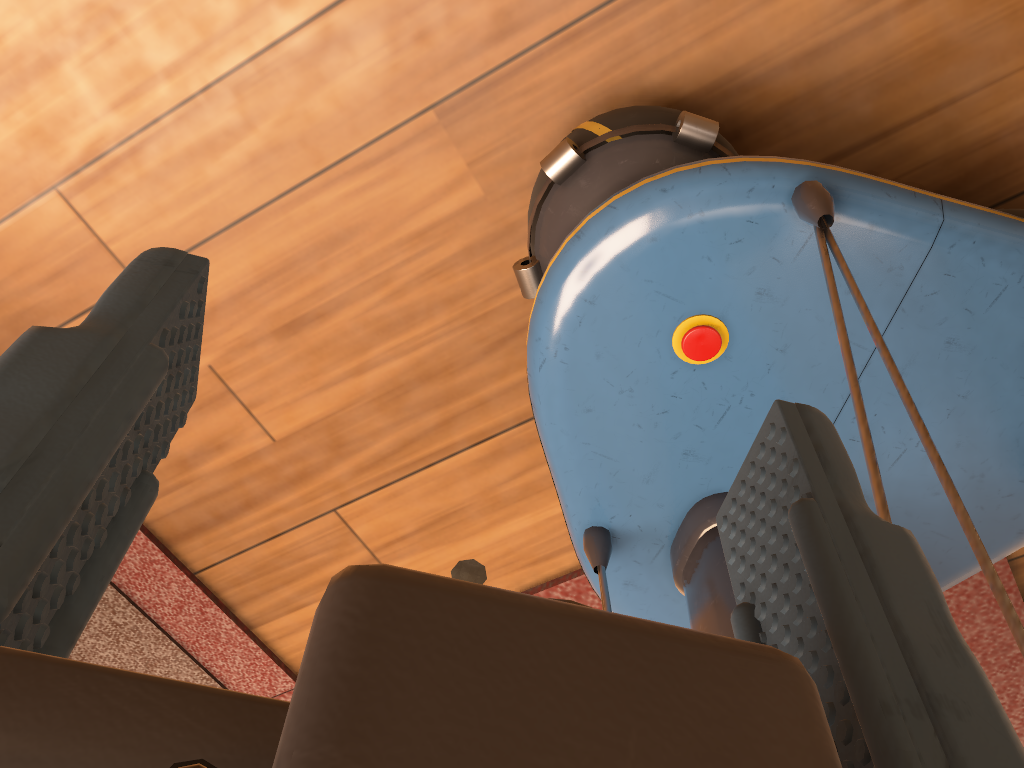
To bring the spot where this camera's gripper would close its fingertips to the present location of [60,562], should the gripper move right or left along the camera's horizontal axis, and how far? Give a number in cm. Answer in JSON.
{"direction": "left", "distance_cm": 4.7}

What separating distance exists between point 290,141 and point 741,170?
494 millimetres

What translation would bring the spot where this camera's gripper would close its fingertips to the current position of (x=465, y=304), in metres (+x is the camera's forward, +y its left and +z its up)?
(0.914, 0.049, 0.095)

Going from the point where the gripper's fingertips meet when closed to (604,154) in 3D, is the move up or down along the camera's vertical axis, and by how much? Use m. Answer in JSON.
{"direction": "up", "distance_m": 0.202}

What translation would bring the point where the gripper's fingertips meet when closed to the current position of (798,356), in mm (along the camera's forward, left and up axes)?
(628, -249, 26)

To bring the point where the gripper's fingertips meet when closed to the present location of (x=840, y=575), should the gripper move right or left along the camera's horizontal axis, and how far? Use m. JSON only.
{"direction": "right", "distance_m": 0.048}

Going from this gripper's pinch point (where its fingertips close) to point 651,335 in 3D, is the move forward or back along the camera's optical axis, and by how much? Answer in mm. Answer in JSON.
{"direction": "forward", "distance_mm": 621}

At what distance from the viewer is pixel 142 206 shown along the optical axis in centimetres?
101.8

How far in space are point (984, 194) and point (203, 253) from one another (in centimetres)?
85.9

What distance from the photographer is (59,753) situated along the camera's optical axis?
6.3 centimetres

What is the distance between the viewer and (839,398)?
0.808m

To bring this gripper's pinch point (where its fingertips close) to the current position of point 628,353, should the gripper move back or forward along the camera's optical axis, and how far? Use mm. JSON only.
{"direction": "forward", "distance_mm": 631}

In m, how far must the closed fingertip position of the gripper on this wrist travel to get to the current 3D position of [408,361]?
0.965

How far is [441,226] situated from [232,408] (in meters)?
0.368

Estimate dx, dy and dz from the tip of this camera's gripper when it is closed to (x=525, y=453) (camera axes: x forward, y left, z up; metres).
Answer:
(1.026, -0.022, -0.087)

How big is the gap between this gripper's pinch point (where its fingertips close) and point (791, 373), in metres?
0.683

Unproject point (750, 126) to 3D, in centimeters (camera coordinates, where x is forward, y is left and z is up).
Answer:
(95.3, -24.7, 26.6)

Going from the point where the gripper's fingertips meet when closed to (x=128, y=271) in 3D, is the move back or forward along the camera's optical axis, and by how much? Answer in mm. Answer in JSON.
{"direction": "back", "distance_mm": 23}

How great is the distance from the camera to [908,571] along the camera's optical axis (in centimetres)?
12.3

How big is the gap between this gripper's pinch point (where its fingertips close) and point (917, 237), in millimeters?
666
